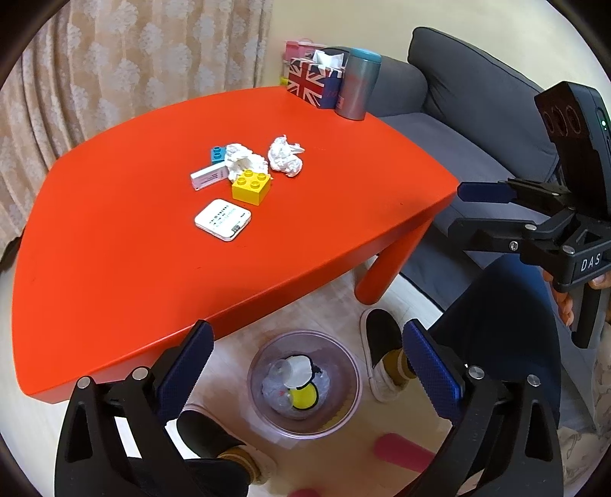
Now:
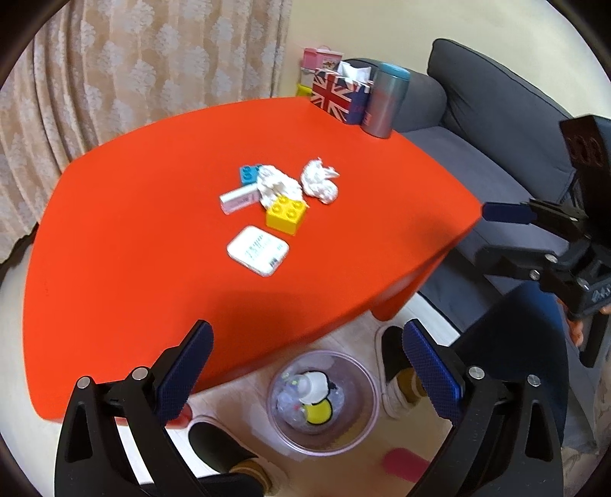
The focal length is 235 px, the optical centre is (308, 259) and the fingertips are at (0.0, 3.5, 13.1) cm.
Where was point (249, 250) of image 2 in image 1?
[214, 219]
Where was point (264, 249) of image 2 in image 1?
[228, 217]
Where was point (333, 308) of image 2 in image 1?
[292, 270]
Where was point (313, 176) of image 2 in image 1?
[278, 152]
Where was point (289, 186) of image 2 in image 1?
[255, 162]
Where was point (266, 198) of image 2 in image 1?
[232, 173]
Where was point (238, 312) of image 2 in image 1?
[204, 282]
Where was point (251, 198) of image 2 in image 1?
[220, 175]
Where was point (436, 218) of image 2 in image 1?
[408, 190]
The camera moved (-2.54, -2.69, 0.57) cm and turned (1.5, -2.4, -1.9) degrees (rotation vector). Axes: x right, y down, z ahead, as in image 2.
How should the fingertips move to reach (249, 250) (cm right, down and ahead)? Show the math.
In image 1: (214, 219)
Lens distortion: too large to triangulate
Estimated depth ≈ 20.7 cm
Right of the camera = (x − centre x) × depth ÷ focal length = (249 − 308) × 20.7 ÷ 235 = -5.2 cm
Down from the camera = (y − centre y) × depth ÷ focal length = (250 − 259) × 20.7 ÷ 235 = -0.8 cm
Offset = (right, down, depth) − fingertips = (-5.2, -0.8, 20.7) − (0.0, 3.5, 13.1) = (-5.2, -4.3, 7.6) cm
Would the fingertips close on that exact spot? no
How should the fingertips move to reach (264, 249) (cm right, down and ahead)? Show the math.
In image 1: (228, 217)
Lens distortion: small
With the camera's turn undone = (228, 217) rotated by (-1.5, 2.4, 1.9) degrees = (240, 221)
Shift in y = 221 − 249 = -28 px
Pixels from centre = 221 − 259 = -38 px
Depth = (focal length × move down − pixels from centre × move ahead) ÷ shift = (235 × (-2.69) − (-38) × 0.57) ÷ (-28) = (-632.15 − (-21.66)) ÷ (-28) = -610.49 ÷ (-28) = 21.8 cm
Right of the camera = (x − centre x) × depth ÷ focal length = (264 − 308) × 21.8 ÷ 235 = -4.1 cm
Down from the camera = (y − centre y) × depth ÷ focal length = (249 − 259) × 21.8 ÷ 235 = -0.9 cm
Offset = (right, down, depth) − fingertips = (-4.1, -0.9, 21.8) − (0.0, 3.5, 13.1) = (-4.1, -4.4, 8.7) cm
Would the fingertips close on that exact spot? no
